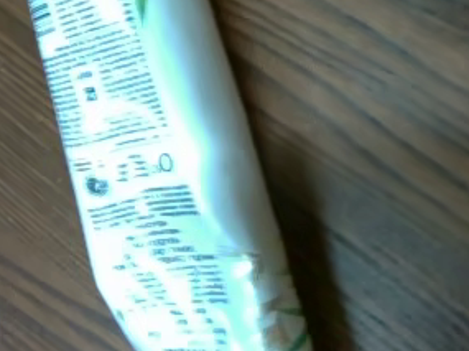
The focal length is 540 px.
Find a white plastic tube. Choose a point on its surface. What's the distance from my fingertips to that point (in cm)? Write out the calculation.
Where the fingertips would meet: pixel (247, 298), depth ≈ 9.5 cm
White plastic tube: pixel (175, 210), depth ≈ 15.5 cm
Forward = object depth - fingertip depth = 15.5 - 9.5 = 6.0 cm
Right of the fingertips ≈ -2.1 cm
Down from the fingertips ≈ -0.3 cm
Distance = sqrt(forward^2 + right^2 + down^2) = sqrt(6.0^2 + (-2.1)^2 + (-0.3)^2) = 6.4 cm
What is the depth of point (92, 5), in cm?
14.6
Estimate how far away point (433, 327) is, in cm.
16.6
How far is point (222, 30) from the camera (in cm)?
18.0
